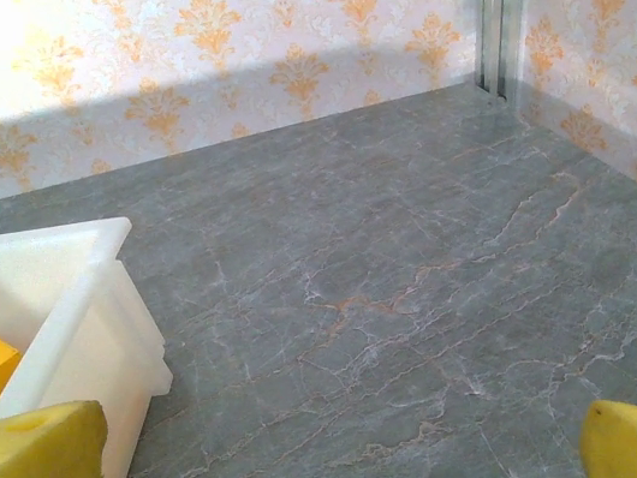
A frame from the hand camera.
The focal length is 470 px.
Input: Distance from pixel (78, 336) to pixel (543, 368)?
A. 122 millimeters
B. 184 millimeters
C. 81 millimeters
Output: B
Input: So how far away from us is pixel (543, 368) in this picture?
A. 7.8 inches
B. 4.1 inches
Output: A
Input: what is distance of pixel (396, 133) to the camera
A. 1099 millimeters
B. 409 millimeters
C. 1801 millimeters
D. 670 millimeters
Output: B
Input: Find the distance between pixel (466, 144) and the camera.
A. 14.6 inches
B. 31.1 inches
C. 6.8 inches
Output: A
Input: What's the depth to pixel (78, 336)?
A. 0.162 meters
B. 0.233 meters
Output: A
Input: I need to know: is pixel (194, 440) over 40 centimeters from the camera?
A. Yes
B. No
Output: B
